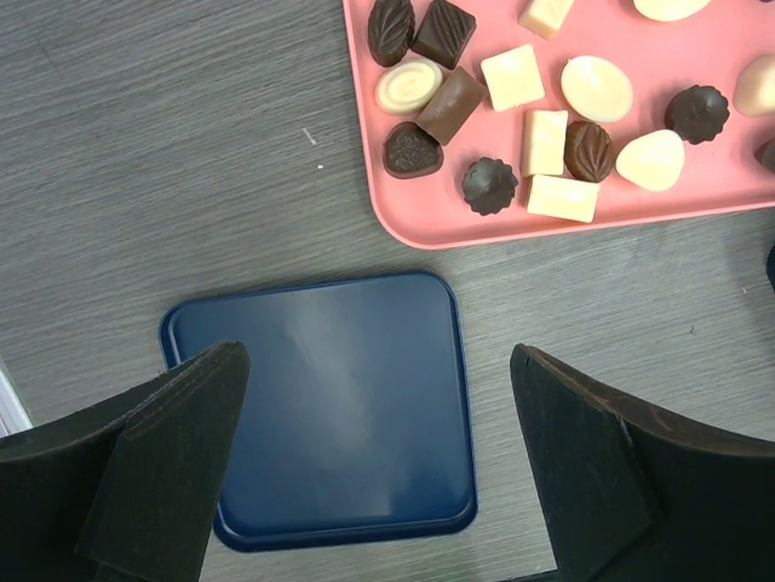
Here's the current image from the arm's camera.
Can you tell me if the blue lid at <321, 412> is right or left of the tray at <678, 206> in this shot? left
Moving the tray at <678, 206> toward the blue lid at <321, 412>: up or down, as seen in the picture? down
